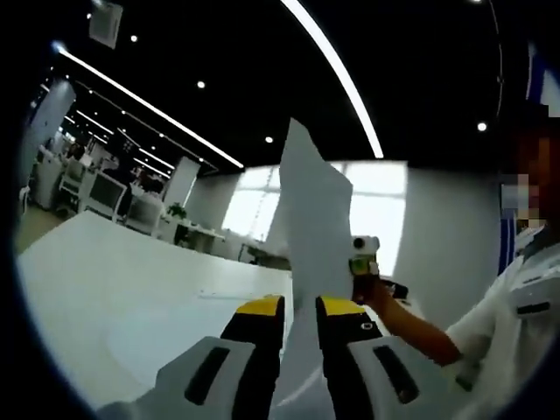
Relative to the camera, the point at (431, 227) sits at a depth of 203cm.
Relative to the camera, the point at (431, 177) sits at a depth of 223cm.
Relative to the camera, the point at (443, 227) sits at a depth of 193cm.
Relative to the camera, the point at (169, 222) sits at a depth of 246cm.
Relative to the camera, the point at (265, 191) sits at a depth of 410cm.
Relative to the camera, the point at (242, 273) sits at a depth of 87cm.
